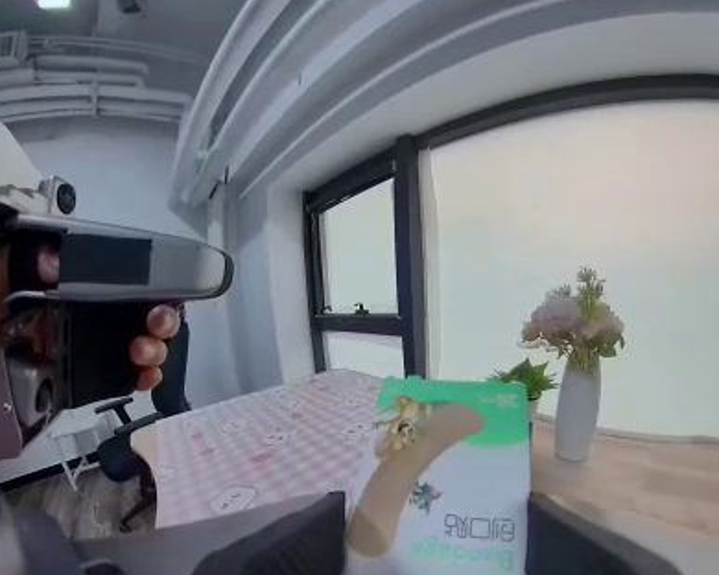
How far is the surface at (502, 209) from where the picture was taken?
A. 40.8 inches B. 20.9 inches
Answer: A
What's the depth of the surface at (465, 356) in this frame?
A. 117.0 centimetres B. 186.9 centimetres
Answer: A
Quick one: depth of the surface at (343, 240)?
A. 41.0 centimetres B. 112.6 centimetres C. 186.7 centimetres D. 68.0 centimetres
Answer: C
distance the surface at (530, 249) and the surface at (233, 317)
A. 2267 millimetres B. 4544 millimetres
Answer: A
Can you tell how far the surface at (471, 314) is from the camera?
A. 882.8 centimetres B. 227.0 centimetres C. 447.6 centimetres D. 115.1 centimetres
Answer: D
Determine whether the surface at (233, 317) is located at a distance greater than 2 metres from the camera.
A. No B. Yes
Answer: B
